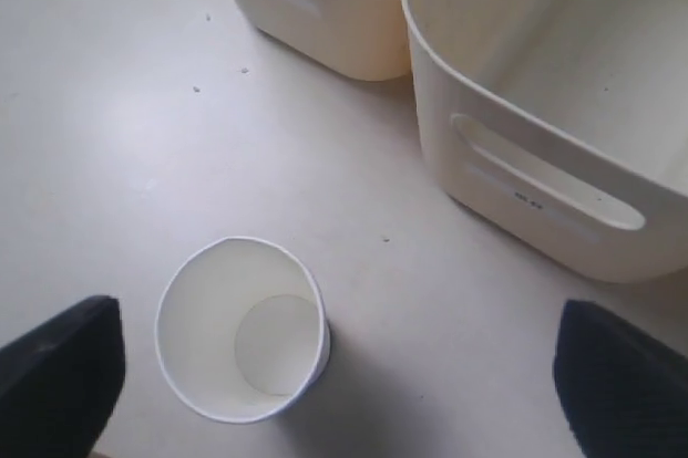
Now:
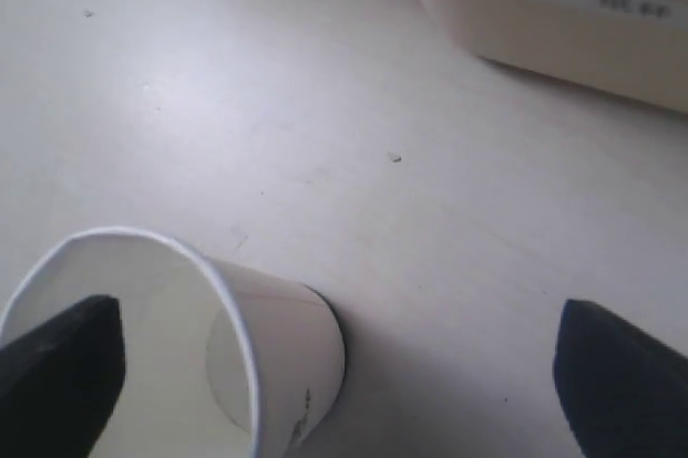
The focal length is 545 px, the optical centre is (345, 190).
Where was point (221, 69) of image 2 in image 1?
[284, 153]
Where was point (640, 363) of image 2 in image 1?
on the gripper
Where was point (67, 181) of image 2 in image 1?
[153, 196]
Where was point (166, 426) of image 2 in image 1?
[213, 366]
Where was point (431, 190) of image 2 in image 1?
[402, 264]
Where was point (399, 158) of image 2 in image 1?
[387, 240]
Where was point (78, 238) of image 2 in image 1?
[232, 237]
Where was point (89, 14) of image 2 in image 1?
[198, 90]
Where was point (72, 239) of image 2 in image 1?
[229, 237]
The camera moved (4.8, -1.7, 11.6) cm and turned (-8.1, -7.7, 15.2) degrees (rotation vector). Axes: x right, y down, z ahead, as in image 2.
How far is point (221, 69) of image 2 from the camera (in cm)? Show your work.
Match in image 1: (284, 153)
Lens distortion: small
With the camera's turn undone = (284, 153) rotated by (8.1, 7.7, -15.2) degrees = (338, 84)
Parallax in x = 338 - 221 = 117 px
Pixels from centre = 338 - 345 = -7 px
Depth = (focal length · move right - pixels from centre · move ahead) / parallax = (545 · 4.8 - (-7) · 11.6) / 117 = (2616 - (-81.2)) / 117 = 2697.2 / 117 = 23.1 cm
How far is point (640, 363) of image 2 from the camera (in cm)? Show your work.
Match in image 1: it moves with the camera, so can't triangulate
Depth by eye ≈ 9.2 cm
